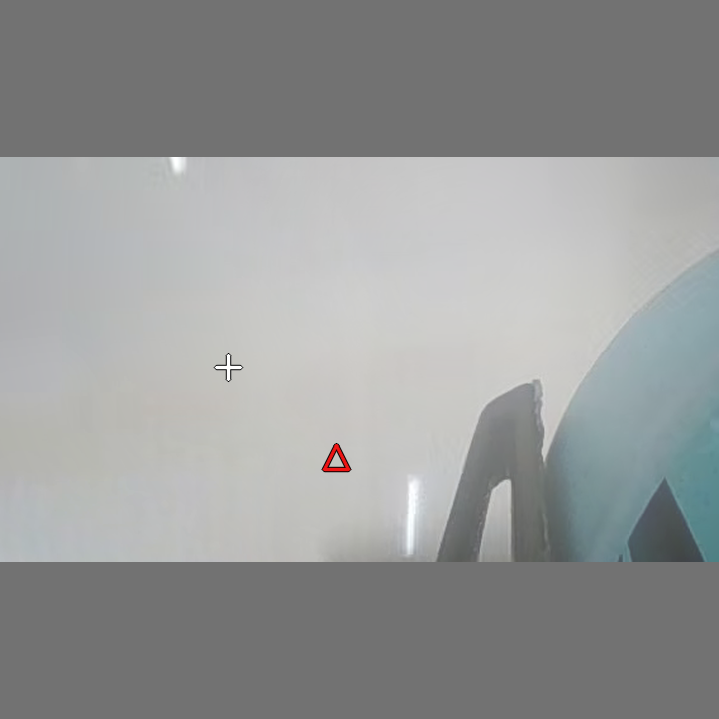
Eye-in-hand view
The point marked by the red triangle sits 411 mm from the camera.
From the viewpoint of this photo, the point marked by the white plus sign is 465 mm away.
